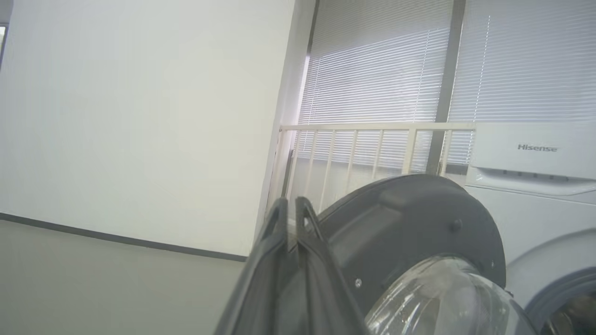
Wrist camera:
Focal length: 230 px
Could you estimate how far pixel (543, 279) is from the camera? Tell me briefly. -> Looks like 37.1 centimeters.
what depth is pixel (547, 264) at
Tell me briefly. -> About 37.0 centimeters from the camera.
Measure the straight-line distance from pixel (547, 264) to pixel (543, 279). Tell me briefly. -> roughly 2.6 centimeters
